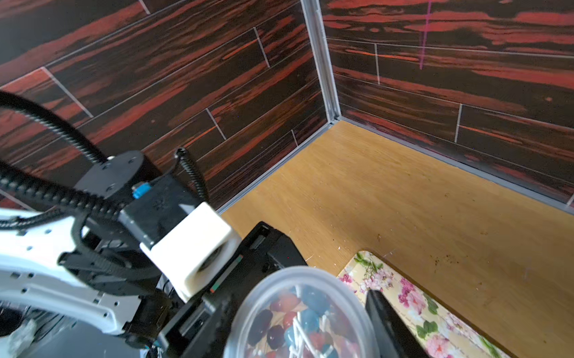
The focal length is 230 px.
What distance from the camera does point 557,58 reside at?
12.84 inches

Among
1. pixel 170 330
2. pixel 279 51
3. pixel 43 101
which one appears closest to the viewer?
pixel 170 330

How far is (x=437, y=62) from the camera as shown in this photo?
1.545 ft

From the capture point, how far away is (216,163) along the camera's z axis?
0.76 metres

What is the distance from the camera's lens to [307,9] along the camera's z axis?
681mm

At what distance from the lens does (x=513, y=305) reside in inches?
14.01

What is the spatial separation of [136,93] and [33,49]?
6.57 inches

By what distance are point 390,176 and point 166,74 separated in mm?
630

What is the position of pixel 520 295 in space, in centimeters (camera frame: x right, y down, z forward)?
(38.6, 18.0, 36.1)

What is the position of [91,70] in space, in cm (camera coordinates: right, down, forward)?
(-41.8, -21.7, 50.6)

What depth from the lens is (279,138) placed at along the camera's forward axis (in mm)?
851

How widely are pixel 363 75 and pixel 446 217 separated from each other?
0.43 m

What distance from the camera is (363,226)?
0.54 meters

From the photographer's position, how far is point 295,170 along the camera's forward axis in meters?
0.76

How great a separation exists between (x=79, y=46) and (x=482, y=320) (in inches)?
34.81

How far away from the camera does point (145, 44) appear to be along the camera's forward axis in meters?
0.53

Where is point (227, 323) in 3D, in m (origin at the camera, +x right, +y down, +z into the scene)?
(-0.020, 0.045, 0.078)

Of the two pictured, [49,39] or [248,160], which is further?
[248,160]

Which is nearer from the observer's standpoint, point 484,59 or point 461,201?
point 484,59

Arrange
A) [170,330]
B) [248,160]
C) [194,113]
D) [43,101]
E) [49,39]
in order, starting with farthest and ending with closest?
[248,160] → [194,113] → [43,101] → [49,39] → [170,330]

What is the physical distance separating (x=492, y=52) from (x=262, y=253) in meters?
0.51

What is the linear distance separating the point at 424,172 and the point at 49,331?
111.1 centimetres
